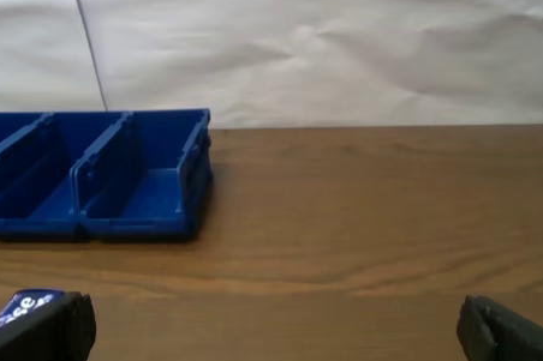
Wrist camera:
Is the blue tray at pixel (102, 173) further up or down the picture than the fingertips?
Up
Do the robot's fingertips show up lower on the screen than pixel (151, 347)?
No
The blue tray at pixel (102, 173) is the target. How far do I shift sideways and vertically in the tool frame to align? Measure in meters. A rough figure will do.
Left 0.18 meters / down 0.11 meters
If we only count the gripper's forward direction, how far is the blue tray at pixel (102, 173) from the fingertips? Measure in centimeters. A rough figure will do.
26 centimeters
